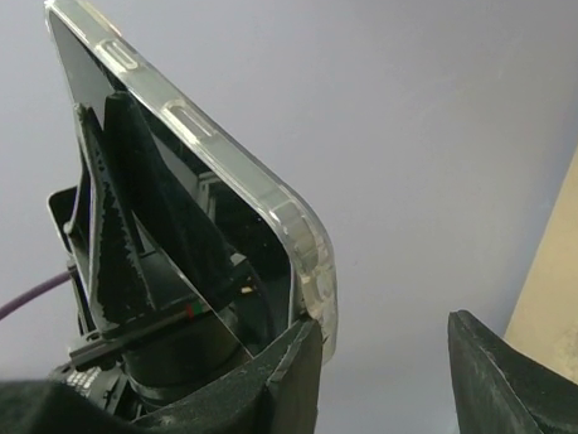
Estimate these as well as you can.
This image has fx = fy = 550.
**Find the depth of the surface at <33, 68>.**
68.9 centimeters, roughly.

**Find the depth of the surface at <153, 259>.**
21.8 centimeters, roughly.

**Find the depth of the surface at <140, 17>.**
66.7 centimeters, roughly.

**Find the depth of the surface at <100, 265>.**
21.1 centimeters, roughly.

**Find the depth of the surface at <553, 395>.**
7.5 centimeters, roughly.

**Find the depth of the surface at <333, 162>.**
69.5 centimeters, roughly.

